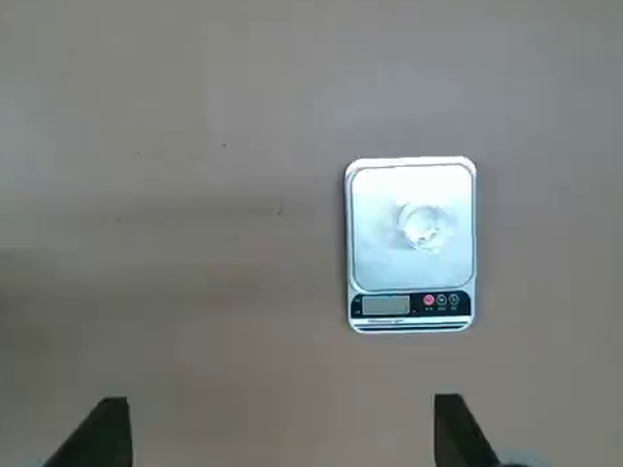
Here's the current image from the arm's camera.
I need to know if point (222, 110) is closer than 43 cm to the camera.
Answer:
No
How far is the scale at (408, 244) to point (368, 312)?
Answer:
9.2 cm or so.
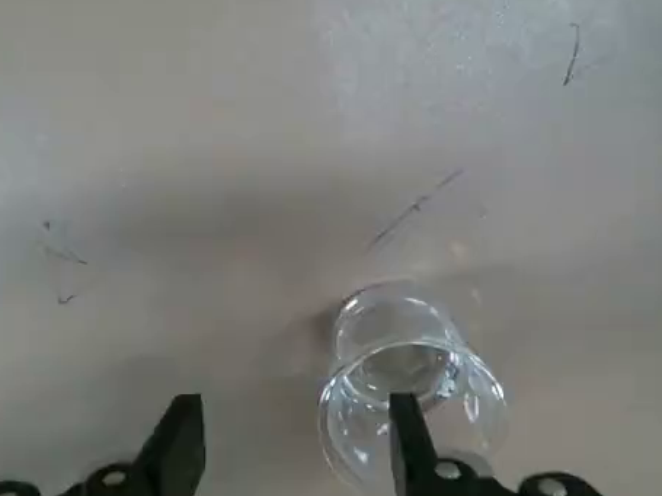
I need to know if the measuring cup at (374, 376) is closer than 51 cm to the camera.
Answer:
Yes
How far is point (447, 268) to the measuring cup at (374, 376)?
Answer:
5.1 cm or so.
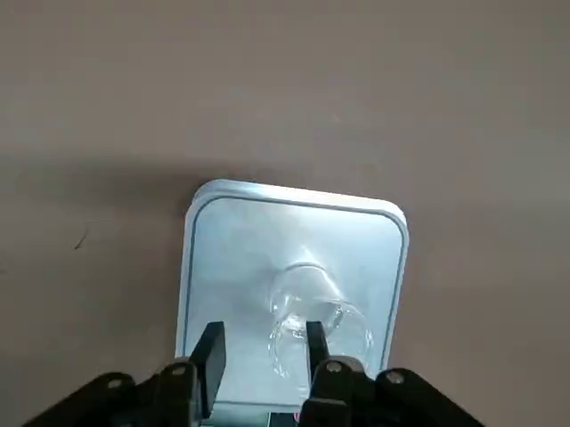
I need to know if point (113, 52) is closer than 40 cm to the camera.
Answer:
Yes
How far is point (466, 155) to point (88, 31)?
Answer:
26.9 cm or so.
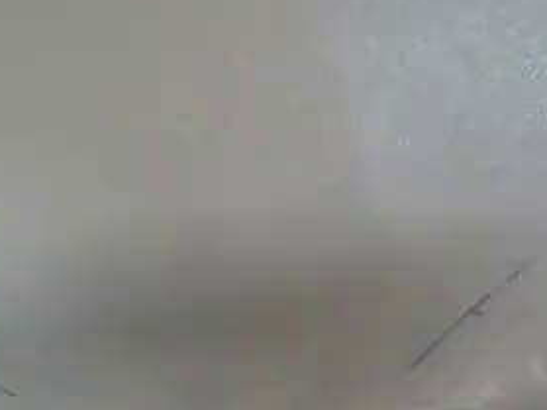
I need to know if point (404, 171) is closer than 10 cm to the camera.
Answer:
No
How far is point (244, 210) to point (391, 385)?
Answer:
5.7 cm or so.
